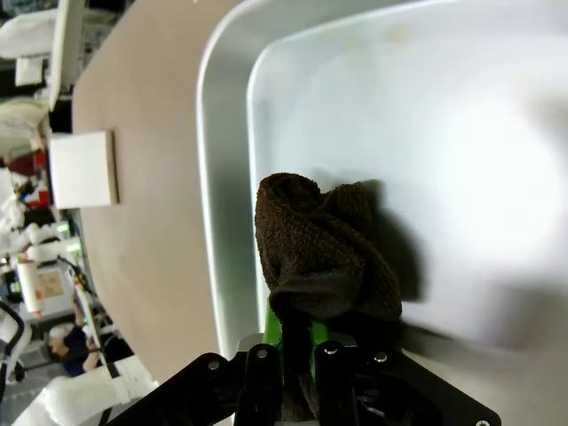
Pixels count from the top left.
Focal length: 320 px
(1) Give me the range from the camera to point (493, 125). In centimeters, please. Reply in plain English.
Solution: From the lens, point (493, 125) is about 8.5 cm away.
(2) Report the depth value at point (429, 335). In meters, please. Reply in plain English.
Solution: Looking through the camera, point (429, 335) is about 0.115 m away.
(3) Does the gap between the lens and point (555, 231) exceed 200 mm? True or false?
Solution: False
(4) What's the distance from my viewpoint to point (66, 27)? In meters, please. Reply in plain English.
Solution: Relative to the camera, point (66, 27) sits at a depth of 1.066 m.
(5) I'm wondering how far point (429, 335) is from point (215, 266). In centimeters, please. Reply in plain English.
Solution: The straight-line distance between point (215, 266) and point (429, 335) is 12.3 cm.
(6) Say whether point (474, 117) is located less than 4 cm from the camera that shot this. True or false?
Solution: False
